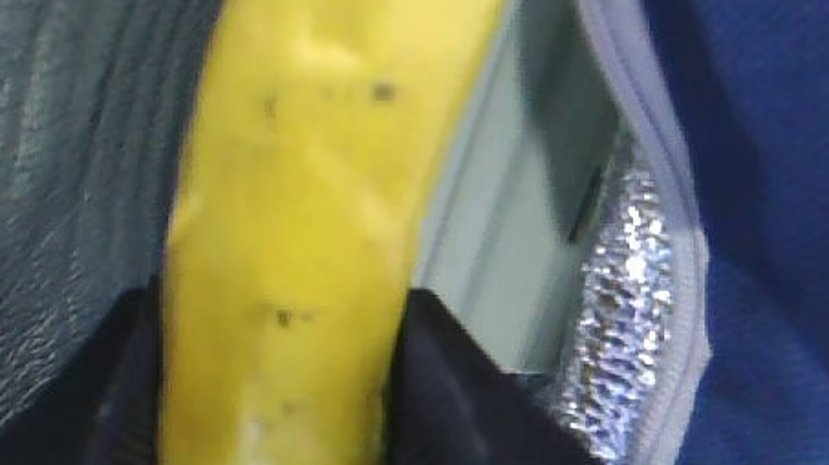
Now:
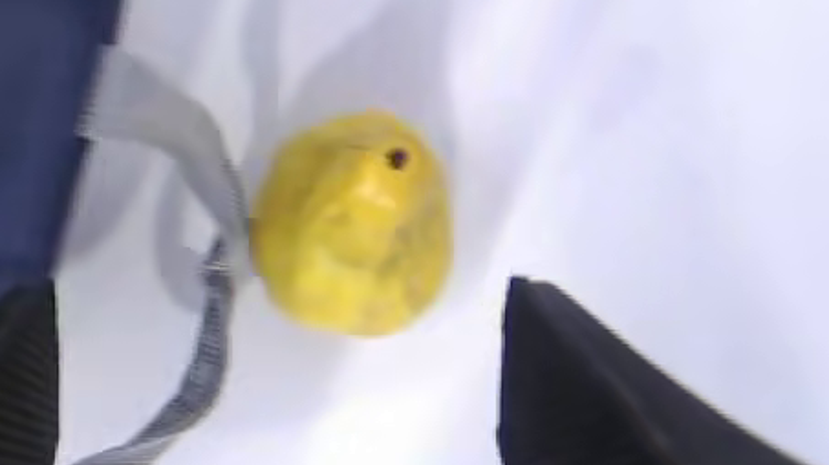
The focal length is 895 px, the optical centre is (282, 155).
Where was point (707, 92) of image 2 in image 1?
out of view
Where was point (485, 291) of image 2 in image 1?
out of view
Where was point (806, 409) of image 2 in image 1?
out of view
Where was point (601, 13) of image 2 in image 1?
out of view
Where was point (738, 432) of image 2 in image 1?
on the gripper
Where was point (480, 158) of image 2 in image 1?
out of view
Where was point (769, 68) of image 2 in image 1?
out of view
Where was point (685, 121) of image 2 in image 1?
out of view
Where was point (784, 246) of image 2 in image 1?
out of view
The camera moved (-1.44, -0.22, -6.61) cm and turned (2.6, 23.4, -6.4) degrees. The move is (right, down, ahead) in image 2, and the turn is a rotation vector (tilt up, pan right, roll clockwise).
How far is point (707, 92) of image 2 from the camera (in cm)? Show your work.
Match in image 1: out of view, so can't triangulate
Depth by eye ≈ 29.0 cm
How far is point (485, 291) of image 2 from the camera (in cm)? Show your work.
Match in image 1: out of view, so can't triangulate
Depth by eye ≈ 30.6 cm
